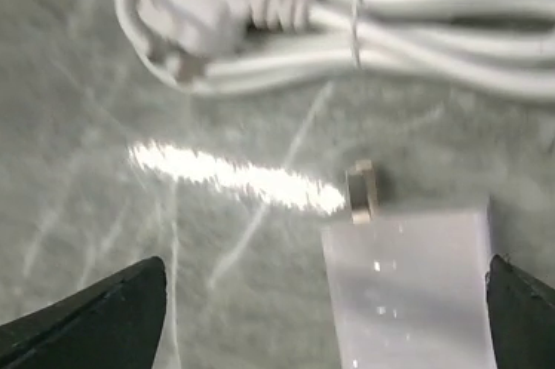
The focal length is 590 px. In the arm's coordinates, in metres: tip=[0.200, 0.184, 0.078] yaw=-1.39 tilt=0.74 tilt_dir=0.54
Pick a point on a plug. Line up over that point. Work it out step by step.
Plug: at (411, 295)
Spot straight below the gripper: (377, 228)
Gap right in the image ≈ 0.012 m
Gap up in the image ≈ -0.023 m
Image right, in the arm's axes = (cos(yaw), sin(yaw)) = (cos(-1.39), sin(-1.39)) = (0.180, -0.984)
Image up, in the arm's axes = (-sin(yaw), cos(yaw)) = (0.984, 0.180)
Move = gap right × image right + gap up × image up = 0.012 × (0.180, -0.984) + (-0.023) × (0.984, 0.180) = (-0.020, -0.016) m
New position = tip + move = (0.200, 0.184) + (-0.020, -0.016) = (0.180, 0.168) m
Distance to move = √((-0.020)² + (-0.016)²) = 0.026 m
Lined up before the move (within 0.02 m)? 0.026 ≥ 0.02, so no
